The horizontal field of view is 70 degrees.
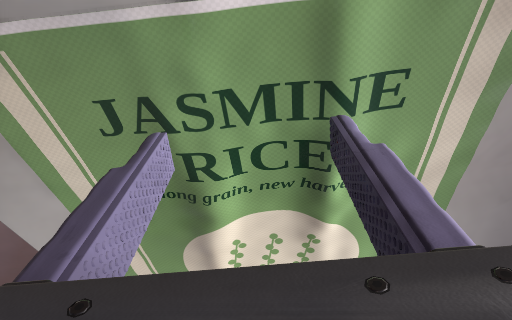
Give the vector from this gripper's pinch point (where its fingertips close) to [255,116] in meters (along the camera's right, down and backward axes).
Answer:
(0.003, -0.025, -0.076)

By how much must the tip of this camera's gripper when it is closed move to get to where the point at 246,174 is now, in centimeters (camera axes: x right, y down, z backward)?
(-0.5, 2.2, -12.8)

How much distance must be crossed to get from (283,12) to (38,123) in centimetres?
20.3

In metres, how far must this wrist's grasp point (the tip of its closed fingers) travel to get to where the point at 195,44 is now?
0.080

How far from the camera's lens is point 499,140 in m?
0.321

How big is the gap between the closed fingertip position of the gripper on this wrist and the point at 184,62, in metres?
0.081

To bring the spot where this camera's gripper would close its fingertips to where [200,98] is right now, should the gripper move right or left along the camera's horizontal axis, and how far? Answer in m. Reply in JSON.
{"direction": "left", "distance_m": 0.037}

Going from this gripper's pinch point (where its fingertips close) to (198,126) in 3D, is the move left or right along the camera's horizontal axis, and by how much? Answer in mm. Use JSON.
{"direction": "left", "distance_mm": 42}

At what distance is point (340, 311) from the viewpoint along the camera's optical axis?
65 mm

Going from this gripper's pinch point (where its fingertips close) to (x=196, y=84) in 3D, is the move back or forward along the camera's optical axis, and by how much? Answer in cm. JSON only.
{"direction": "forward", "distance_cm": 5.0}

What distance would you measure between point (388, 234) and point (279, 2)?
0.161m

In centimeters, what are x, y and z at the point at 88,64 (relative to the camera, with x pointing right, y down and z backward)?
(-11.2, -6.4, -24.5)

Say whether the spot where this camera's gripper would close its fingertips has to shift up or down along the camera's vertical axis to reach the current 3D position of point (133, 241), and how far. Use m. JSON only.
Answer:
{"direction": "down", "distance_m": 0.041}

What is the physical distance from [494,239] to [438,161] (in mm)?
203

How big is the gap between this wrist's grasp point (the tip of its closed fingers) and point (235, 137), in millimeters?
92

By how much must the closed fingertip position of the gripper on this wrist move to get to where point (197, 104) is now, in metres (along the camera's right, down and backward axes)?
(-0.040, -0.032, -0.065)

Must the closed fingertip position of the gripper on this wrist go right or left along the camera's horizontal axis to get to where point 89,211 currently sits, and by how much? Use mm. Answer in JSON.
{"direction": "left", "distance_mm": 55}

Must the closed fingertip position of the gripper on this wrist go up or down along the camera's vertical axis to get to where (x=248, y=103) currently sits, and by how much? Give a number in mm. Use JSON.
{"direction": "up", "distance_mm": 34}

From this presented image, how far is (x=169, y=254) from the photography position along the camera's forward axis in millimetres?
447

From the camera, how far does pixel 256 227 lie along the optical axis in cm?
40.8
